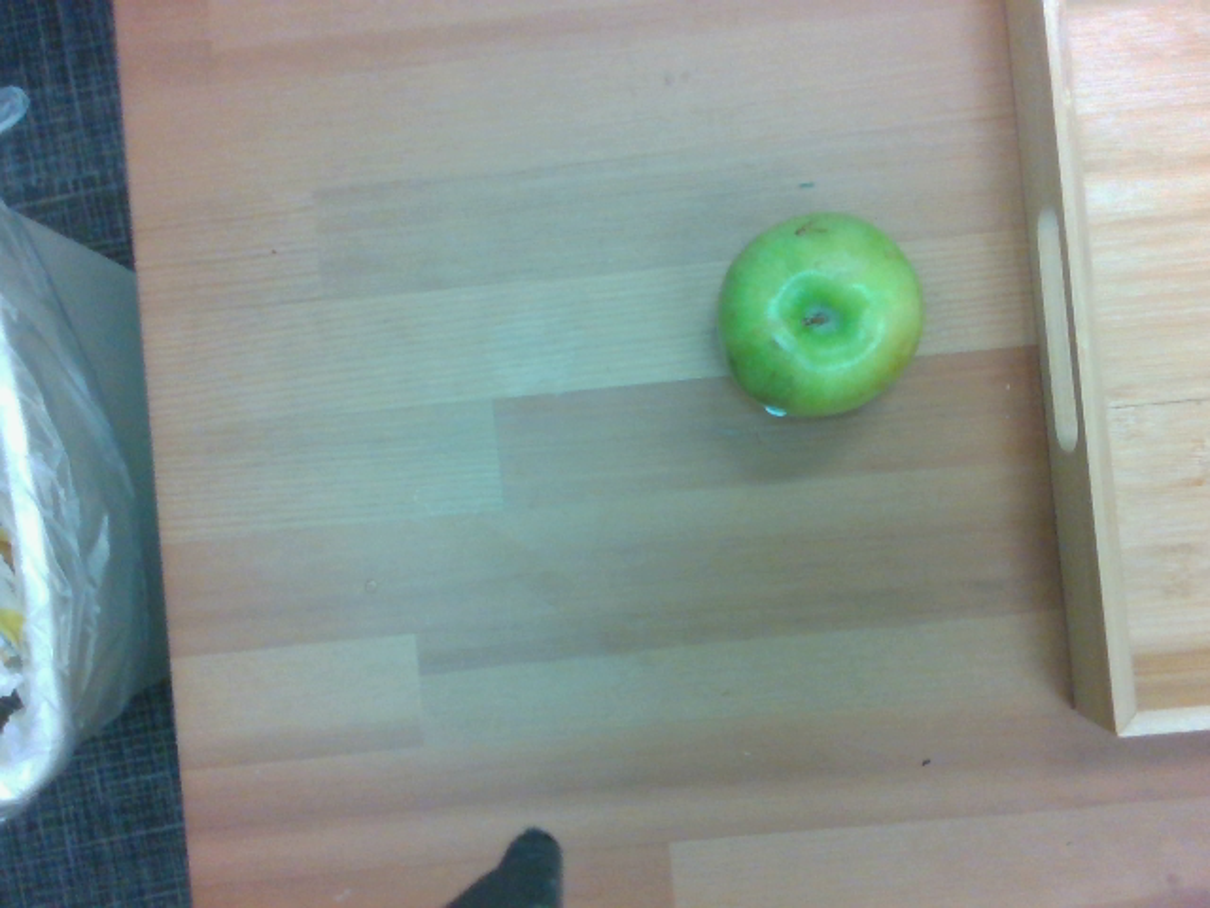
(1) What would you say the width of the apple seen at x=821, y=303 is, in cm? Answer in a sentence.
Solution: The real-world width of the apple seen at x=821, y=303 is close to 6.4 cm.
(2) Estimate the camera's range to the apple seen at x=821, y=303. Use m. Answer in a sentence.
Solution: Along the camera's viewing axis, the apple seen at x=821, y=303 is 0.361 m out.
